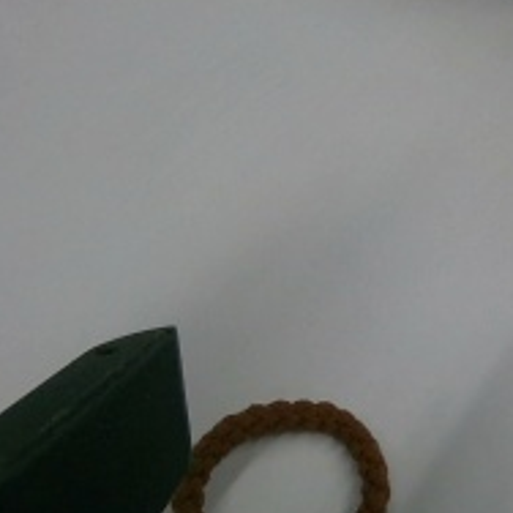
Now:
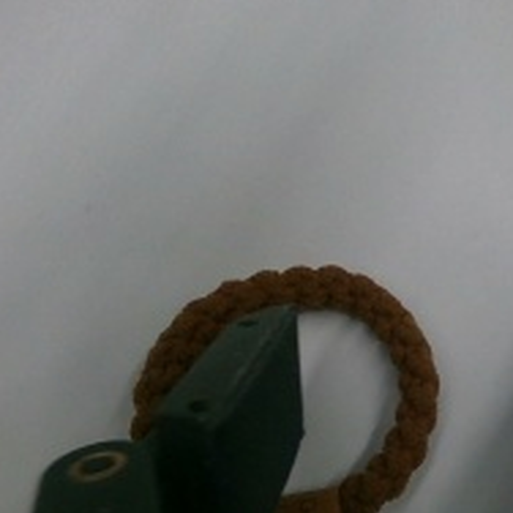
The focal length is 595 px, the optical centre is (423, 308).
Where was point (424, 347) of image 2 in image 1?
[382, 464]
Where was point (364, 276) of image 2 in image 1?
[348, 411]
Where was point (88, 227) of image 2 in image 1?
hidden
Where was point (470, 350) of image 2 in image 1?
[417, 472]
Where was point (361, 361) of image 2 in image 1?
[338, 471]
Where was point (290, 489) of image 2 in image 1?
out of view
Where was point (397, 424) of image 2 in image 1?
out of view
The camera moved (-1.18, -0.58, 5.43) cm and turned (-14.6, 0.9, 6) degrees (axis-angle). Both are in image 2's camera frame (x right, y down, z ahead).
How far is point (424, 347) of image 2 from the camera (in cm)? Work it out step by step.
Same point in image 1: (382, 464)
Lens distortion: small
Corrected for the turn = (382, 464) rotated by (14.6, -0.9, -6) degrees = (382, 313)
Parallax in x = 382 - 424 = -42 px
Pixels from centre = 382 - 423 = -41 px
Depth = (focal length · move right - pixels from centre · move ahead) / parallax = (595 · (-1.18) - (-41) · 5.43) / (-42) = (-702.1 - (-222.63)) / (-42) = -479.47 / (-42) = 11.4 cm
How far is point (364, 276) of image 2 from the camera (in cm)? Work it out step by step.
Same point in image 1: (348, 411)
Lens distortion: small
Corrected for the turn = (348, 411) rotated by (14.6, -0.9, -6) degrees = (343, 266)
Parallax in x = 343 - 364 = -21 px
Pixels from centre = 343 - 423 = -80 px
Depth = (focal length · move right - pixels from centre · move ahead) / parallax = (595 · (-1.18) - (-80) · 5.43) / (-21) = (-702.1 - (-434.4)) / (-21) = -267.7 / (-21) = 12.7 cm
